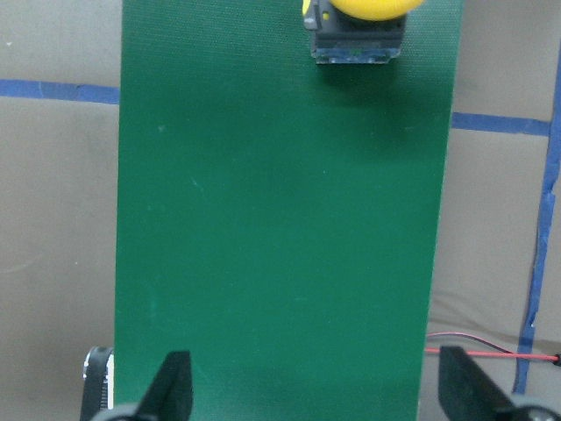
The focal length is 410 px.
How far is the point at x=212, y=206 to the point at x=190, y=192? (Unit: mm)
12 millimetres
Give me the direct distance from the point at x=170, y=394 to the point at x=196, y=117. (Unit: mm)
112 millimetres
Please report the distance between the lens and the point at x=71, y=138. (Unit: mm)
253 millimetres
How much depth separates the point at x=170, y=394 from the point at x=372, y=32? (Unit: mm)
21 millimetres
